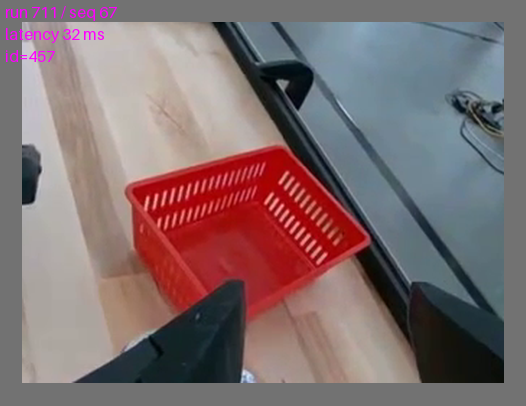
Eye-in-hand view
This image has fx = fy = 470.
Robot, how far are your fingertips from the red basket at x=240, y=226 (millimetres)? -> 288
